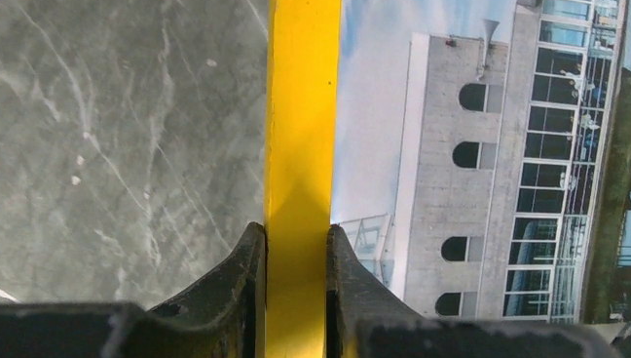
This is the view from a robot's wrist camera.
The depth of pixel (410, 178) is 9.9 inches.
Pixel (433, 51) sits 9.7 inches from the camera.
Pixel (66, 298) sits 8.8 inches from the camera.
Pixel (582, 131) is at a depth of 10.8 inches.
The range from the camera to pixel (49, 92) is 8.3 inches.
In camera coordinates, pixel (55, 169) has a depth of 8.5 inches.
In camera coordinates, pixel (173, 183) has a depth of 9.0 inches.
